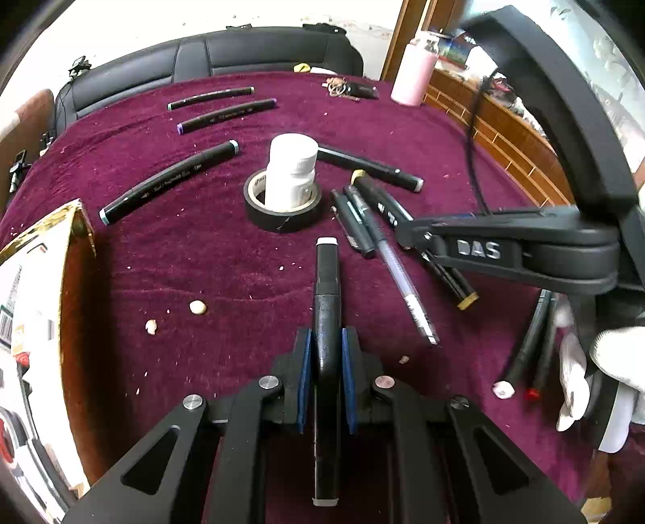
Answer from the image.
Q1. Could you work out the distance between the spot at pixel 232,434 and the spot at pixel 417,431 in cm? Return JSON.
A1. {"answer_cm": 5.0}

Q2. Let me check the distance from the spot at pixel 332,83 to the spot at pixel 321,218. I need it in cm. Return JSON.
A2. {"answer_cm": 36.4}

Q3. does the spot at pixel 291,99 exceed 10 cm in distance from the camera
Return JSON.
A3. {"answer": true}

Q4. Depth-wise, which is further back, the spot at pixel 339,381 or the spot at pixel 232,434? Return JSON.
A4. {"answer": "spot at pixel 339,381"}

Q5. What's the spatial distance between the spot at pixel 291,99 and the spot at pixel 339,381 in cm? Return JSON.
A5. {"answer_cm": 39.2}

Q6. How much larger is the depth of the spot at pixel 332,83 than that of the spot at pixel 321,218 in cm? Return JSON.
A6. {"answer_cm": 18.1}

